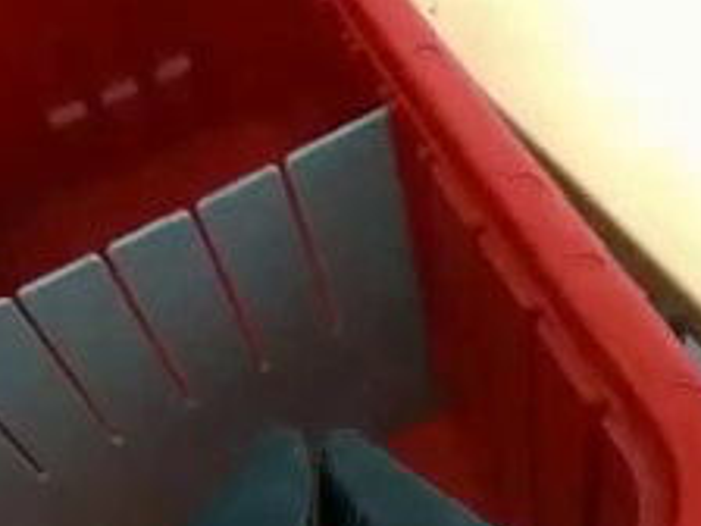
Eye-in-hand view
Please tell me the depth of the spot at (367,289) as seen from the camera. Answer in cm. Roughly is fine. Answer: Approximately 39 cm.
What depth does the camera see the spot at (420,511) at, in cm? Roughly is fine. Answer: The camera is 8 cm from the spot at (420,511).
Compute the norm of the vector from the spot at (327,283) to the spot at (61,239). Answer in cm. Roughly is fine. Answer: Best guess: 26 cm.
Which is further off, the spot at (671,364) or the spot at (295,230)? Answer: Probably the spot at (295,230).
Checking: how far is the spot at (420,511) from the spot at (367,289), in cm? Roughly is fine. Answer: It comes to 31 cm.
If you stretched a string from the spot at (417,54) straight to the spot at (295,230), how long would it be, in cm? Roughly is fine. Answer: Roughly 7 cm.
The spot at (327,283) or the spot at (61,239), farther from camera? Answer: Probably the spot at (61,239).
